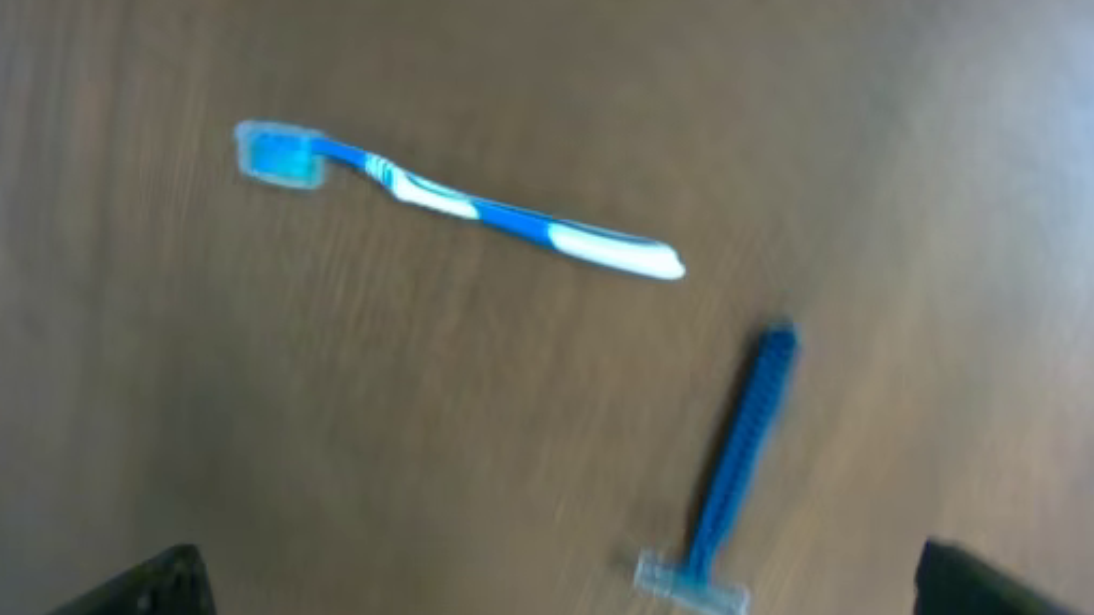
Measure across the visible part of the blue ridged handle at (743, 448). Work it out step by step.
True size ~ 10.8 cm
Opposite edges: (699, 577), (787, 323)
Apparent size = sqrt((787 - 699)**2 + (577 - 323)**2) = 269 px
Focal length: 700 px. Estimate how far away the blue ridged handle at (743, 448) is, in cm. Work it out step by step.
Depth = focal length * true size / apparent size = 700 * 10.8 / 269 = 28.1 cm
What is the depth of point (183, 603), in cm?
8.9
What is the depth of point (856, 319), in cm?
25.3
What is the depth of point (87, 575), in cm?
37.0
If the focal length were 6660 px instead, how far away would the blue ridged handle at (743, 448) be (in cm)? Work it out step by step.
Depth = focal length * true size / apparent size = 6660 * 10.8 / 269 = 267.4 cm
